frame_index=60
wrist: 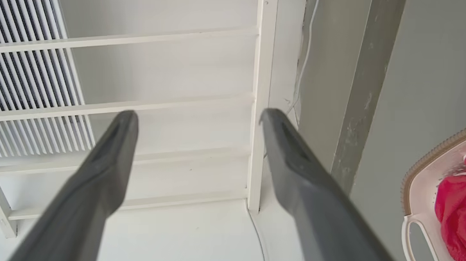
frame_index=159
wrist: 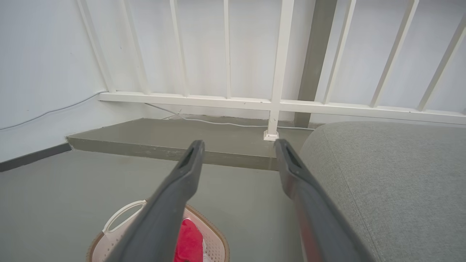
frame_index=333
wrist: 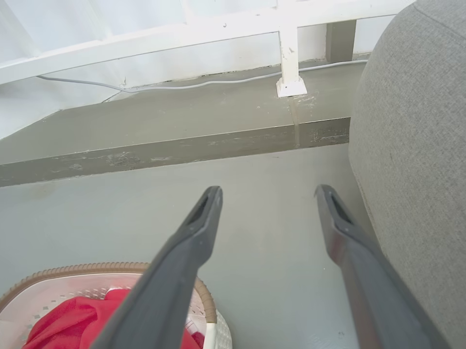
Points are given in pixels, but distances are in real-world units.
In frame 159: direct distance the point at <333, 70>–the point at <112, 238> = 0.867 m
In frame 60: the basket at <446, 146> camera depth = 0.439 m
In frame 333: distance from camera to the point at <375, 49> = 0.268 m
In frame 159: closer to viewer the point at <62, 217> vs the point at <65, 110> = The point at <62, 217>
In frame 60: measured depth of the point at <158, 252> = 1.088 m
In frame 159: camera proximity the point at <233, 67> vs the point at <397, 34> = The point at <397, 34>
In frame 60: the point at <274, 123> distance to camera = 0.103 m
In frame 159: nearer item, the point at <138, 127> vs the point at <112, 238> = The point at <112, 238>
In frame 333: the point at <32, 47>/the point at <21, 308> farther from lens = The point at <32, 47>
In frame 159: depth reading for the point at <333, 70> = 0.668 m
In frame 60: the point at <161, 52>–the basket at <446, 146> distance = 0.811 m
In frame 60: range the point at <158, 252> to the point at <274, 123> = 1.102 m
